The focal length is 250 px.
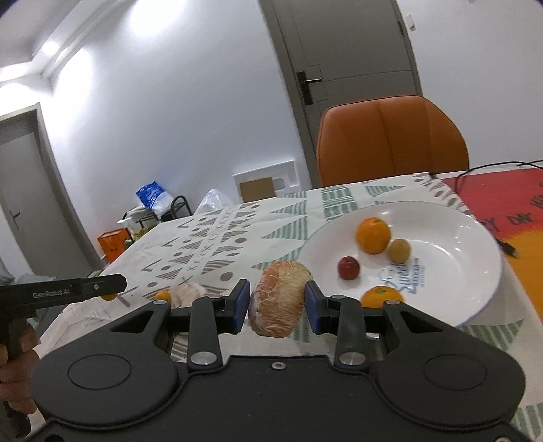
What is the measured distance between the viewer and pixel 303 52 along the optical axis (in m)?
1.349

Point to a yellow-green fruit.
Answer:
(399, 250)

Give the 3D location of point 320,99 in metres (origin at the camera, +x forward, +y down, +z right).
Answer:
(1.482, -0.806, 0.269)

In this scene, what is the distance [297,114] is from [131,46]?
1.508m

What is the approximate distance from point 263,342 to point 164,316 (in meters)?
0.159

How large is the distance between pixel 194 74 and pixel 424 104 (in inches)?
60.32

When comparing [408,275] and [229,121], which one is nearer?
[408,275]

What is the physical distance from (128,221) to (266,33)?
1825 millimetres

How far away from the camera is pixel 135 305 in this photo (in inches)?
12.44

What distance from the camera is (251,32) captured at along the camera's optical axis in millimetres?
1320

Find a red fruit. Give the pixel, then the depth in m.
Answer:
(348,267), 0.247 m

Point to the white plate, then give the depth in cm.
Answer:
(452, 260), 21.7 cm

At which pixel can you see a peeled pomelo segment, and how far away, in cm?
[279, 298], 12.2 cm

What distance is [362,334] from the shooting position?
0.068 m

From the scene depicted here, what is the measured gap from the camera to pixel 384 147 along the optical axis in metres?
0.697

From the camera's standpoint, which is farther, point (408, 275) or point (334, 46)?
point (334, 46)

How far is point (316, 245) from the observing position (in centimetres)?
28.0

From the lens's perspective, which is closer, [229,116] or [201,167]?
[229,116]

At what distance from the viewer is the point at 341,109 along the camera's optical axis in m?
0.697

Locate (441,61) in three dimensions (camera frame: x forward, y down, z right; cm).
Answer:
(92.2, -86.0, 85.4)

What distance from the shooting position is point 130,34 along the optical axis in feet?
4.434

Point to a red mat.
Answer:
[502,201]
